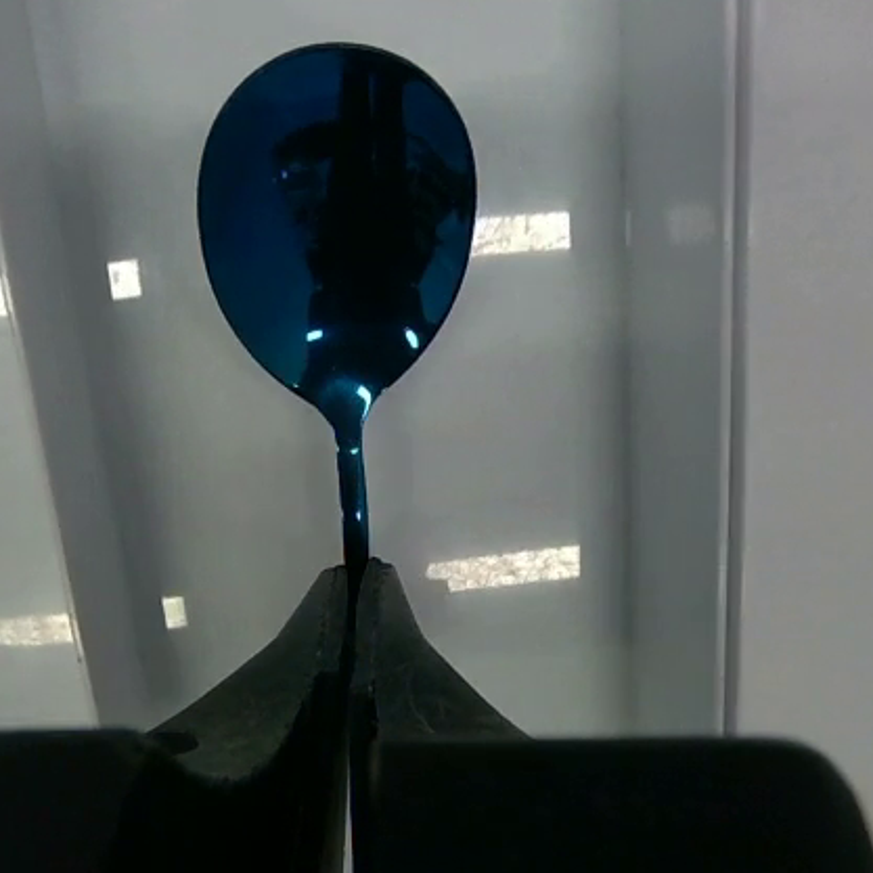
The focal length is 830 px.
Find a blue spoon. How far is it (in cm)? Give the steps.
Pixel: (336, 168)
Opposite edges: (206, 266), (430, 342)
Size in pixels = √((430 - 206)² + (342 - 266)²) = 237 px
Real size ≈ 3.5 cm
Depth = focal length × real size / size in pixels = 830 × 3.5 / 237 = 12.3 cm
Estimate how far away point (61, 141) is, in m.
0.14
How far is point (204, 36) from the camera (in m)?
0.14
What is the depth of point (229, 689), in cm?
9.0
